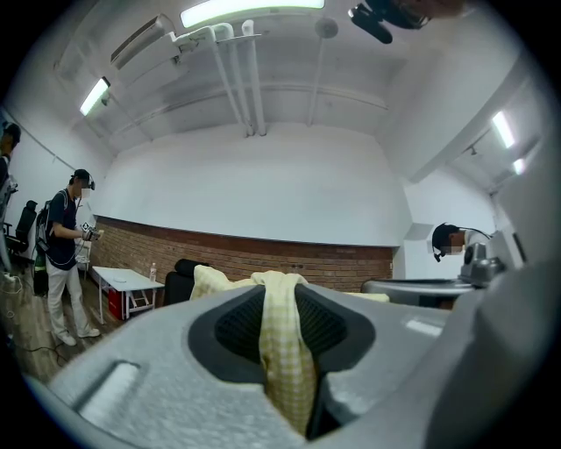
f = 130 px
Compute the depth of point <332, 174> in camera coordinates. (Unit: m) approx. 1.403 m
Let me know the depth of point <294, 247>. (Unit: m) approx. 1.317 m
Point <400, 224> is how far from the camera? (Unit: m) approx. 1.201 m
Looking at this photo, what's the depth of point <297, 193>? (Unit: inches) approx. 52.9 in
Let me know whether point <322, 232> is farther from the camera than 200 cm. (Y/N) N
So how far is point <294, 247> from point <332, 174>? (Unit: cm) approx. 92.3 cm
